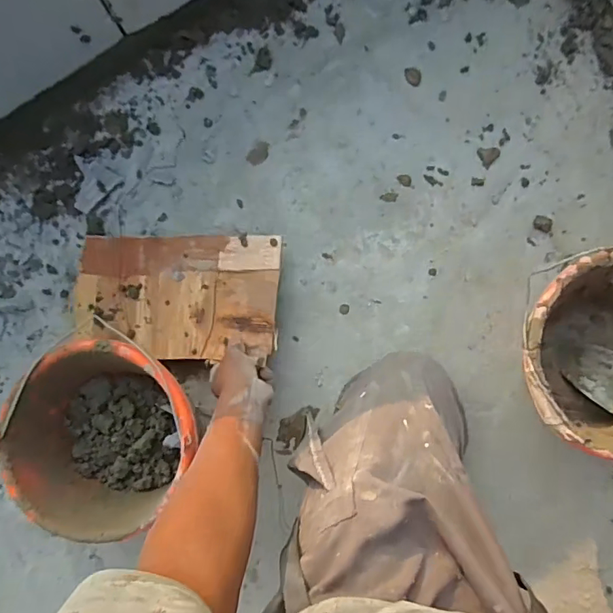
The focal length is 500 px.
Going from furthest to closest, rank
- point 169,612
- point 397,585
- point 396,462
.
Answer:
point 396,462 → point 397,585 → point 169,612

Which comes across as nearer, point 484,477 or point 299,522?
point 299,522

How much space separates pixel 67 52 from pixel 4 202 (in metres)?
0.238

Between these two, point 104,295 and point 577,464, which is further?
point 104,295

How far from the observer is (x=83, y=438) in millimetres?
701

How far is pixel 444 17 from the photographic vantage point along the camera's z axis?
815 mm

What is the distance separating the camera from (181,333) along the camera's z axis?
73.7 cm

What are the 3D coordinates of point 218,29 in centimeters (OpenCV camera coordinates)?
(-12.6, -40.4, 84.0)

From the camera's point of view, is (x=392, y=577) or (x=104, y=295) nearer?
(x=392, y=577)

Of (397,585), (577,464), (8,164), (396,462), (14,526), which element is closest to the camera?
(397,585)

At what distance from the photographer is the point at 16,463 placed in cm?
61.0

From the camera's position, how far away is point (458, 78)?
2.617 feet

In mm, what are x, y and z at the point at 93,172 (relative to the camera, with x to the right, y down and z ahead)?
(-316, -190, 817)

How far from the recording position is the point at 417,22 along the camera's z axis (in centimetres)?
81.9

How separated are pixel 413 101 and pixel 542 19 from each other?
217 mm

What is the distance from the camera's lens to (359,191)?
2.572ft

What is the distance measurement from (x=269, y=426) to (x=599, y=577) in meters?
0.533

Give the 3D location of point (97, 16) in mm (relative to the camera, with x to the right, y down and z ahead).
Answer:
(-278, -379, 769)

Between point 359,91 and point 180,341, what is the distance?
460 mm

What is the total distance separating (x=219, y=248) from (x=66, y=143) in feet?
0.975

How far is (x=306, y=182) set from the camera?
79.9 cm

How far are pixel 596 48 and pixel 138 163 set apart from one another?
2.282ft

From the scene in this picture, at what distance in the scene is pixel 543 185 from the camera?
2.471 ft
